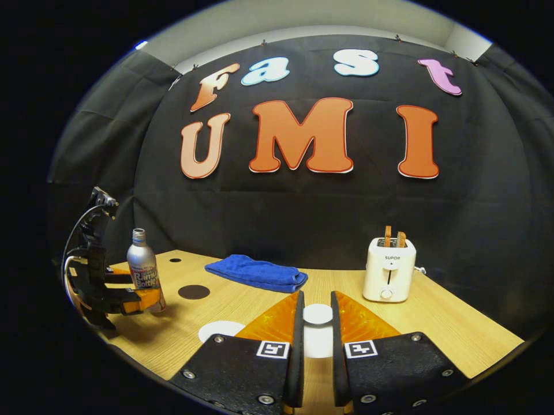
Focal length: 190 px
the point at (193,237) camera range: 29.9 inches.
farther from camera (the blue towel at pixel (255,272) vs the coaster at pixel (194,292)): The blue towel.
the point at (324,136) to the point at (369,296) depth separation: 7.6 inches.
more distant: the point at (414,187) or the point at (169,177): The point at (169,177).
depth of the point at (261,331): 3.4 inches.
